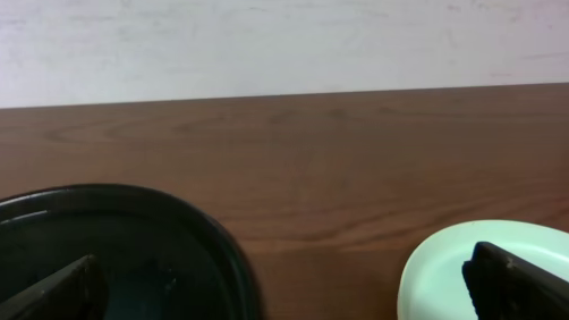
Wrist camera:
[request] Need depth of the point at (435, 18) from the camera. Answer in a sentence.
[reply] Looking through the camera, the point at (435, 18) is about 56.4 centimetres away.
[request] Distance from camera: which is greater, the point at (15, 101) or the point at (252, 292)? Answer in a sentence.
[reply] Comparing the point at (252, 292) and the point at (15, 101), the more distant object is the point at (15, 101).
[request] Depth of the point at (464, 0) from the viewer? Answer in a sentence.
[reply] The depth at the point at (464, 0) is 55.1 centimetres.
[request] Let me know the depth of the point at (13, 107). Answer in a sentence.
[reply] The depth at the point at (13, 107) is 60.6 centimetres.
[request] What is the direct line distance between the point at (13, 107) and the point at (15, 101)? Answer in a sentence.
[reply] The 3D distance between the point at (13, 107) and the point at (15, 101) comes to 1.4 centimetres.
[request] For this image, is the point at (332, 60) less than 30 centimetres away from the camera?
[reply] No
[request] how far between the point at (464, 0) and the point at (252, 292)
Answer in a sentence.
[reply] The direct distance between the point at (464, 0) and the point at (252, 292) works out to 53.0 centimetres.
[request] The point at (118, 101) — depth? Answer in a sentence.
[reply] The estimated depth of the point at (118, 101) from the camera is 60.8 centimetres.
